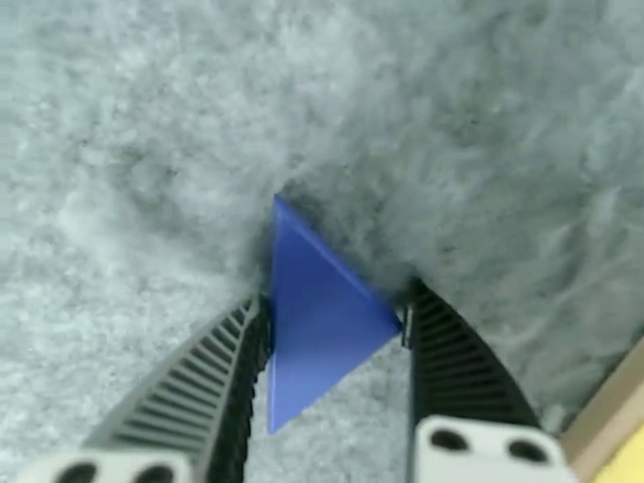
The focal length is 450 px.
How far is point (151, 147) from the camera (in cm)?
10.2
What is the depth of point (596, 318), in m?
0.13
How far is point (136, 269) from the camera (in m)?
0.12
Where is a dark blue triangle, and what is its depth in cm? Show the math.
Position in the image: (314, 322)
Opposite edges: (272, 313), (397, 316)
Size in pixels = sqrt((397 - 272)^2 + (316 - 313)^2) = 125 px
Actual size ≈ 3.3 cm
Depth = focal length * actual size / size in pixels = 450 * 3.3 / 125 = 11.9 cm
